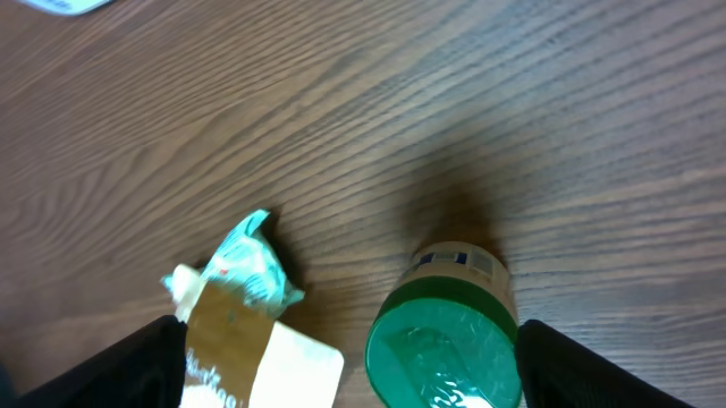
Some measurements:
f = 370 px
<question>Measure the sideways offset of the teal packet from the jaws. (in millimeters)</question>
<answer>left by 75 millimetres</answer>
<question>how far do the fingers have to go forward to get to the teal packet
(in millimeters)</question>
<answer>124 millimetres</answer>
